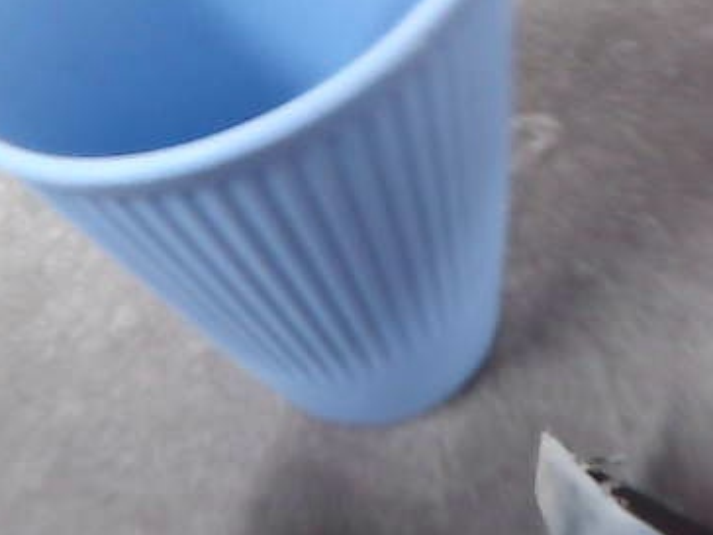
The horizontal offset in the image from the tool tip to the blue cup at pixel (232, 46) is 0.002 metres to the left.
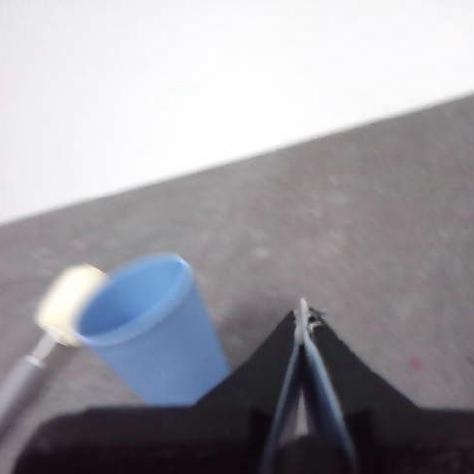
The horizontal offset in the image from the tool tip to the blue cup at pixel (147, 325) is 0.092 metres to the left.
